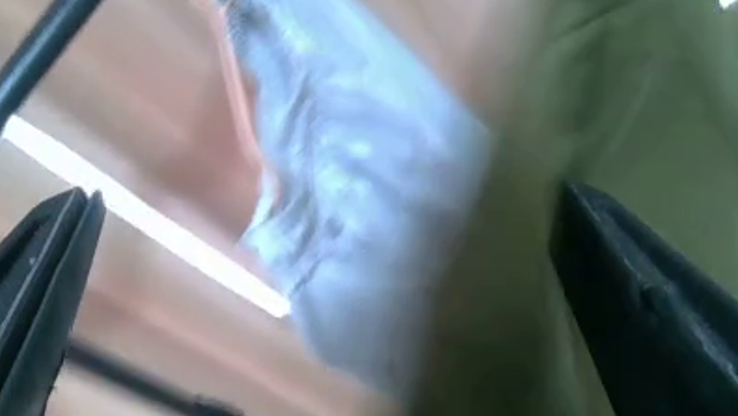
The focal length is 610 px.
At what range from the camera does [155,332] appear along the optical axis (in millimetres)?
677

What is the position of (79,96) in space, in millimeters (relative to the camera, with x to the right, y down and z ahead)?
(-284, -111, 560)

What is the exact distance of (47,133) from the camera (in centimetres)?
55.3

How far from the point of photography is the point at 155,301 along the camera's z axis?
0.670 m

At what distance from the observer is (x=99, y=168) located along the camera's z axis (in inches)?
22.78

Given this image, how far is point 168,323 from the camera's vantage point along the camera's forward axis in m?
0.685

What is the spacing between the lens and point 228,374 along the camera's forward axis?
2.530 ft

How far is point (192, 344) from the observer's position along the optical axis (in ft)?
2.356

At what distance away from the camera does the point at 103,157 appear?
1.904 ft

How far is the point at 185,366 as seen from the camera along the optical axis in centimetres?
72.1
